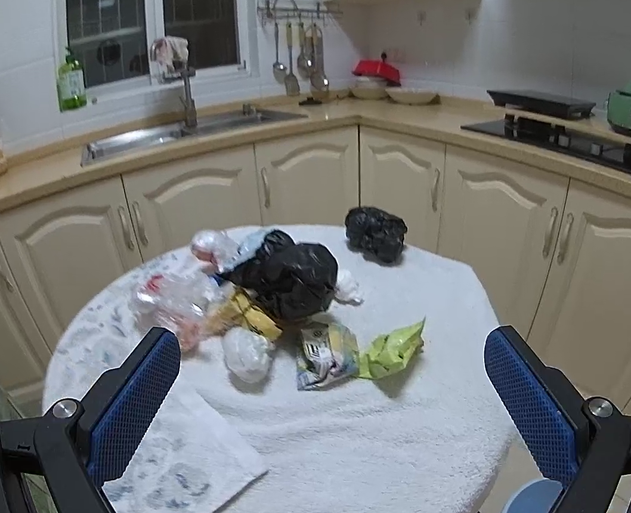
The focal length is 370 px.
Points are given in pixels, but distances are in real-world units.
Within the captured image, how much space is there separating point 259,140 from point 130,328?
2.778ft

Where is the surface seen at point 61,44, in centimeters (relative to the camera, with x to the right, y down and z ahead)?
(-109.6, -85.9, 108.6)

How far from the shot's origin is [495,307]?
1082 mm

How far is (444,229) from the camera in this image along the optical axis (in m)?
1.16

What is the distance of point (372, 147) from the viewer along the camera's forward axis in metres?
1.31

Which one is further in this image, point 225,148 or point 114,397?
point 225,148

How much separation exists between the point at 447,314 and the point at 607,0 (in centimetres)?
135.0

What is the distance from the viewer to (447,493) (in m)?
0.24

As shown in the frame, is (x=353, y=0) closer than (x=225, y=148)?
No

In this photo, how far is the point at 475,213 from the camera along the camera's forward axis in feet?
3.39

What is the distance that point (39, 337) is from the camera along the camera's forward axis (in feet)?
3.07

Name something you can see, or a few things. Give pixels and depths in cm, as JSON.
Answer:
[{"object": "green wrapper", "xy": [395, 348], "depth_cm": 34.6}, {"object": "white wad", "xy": [248, 355], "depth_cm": 35.2}, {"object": "black bag", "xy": [296, 276], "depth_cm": 36.4}]

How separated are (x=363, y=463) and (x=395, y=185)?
1119 mm

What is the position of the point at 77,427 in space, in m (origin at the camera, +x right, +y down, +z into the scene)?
(-0.054, 0.040, 0.064)

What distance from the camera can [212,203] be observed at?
1.13 metres

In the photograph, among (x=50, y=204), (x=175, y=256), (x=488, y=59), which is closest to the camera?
(x=175, y=256)

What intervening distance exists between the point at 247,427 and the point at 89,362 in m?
0.22

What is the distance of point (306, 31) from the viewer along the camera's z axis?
1614mm
